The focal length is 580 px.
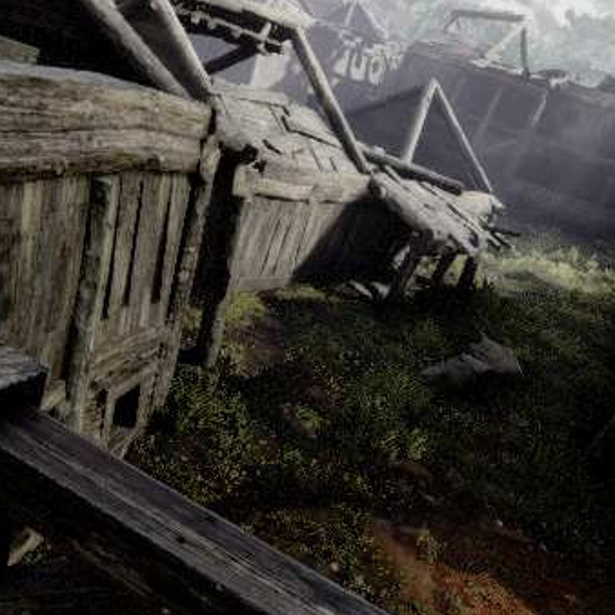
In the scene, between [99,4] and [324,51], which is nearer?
[99,4]

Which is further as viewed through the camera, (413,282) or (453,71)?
(453,71)

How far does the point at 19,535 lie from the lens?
6.00 metres

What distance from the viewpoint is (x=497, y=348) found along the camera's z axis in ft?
50.5

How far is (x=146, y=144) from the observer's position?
231 inches

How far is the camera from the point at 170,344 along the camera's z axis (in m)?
8.51

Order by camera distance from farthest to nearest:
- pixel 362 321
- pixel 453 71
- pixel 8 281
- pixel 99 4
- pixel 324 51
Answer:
pixel 324 51
pixel 453 71
pixel 362 321
pixel 99 4
pixel 8 281

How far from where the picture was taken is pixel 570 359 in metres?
17.1

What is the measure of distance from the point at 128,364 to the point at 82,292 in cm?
200

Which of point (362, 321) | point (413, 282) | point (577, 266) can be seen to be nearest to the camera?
point (362, 321)

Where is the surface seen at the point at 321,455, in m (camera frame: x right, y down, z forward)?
(0.18, 2.42, 9.71)

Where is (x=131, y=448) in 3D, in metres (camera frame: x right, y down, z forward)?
(-2.60, 2.05, 8.38)

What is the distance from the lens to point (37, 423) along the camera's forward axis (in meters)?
1.57

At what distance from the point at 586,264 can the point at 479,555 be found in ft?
66.2

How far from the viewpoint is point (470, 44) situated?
36588 millimetres

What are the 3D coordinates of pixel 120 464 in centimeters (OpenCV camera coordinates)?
(-51, 42, 154)

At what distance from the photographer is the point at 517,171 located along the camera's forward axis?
3499cm

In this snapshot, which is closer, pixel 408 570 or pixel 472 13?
pixel 408 570

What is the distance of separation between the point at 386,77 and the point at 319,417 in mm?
31200

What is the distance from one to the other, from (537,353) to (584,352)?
143 centimetres

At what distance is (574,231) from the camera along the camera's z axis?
30.6 metres

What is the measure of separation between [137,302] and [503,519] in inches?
272

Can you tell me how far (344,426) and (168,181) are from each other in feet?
19.3
